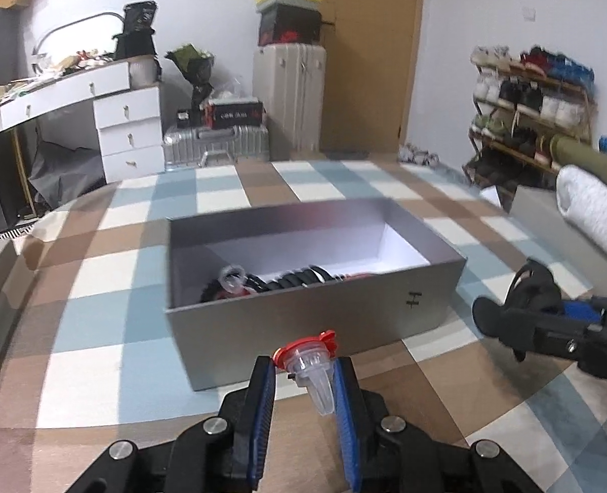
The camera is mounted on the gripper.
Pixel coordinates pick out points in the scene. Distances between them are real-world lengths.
Q: What's the length of the vector from the spot at 400,96 to the spot at 103,74?
A: approx. 199 cm
Q: Need depth of the spot at 400,96 from the camera.
A: approx. 213 cm
Q: At what distance from the camera does the spot at 163,82 appear?
A: approx. 145 cm
Q: closest to cam between the spot at 500,401 and the spot at 483,117?
A: the spot at 500,401
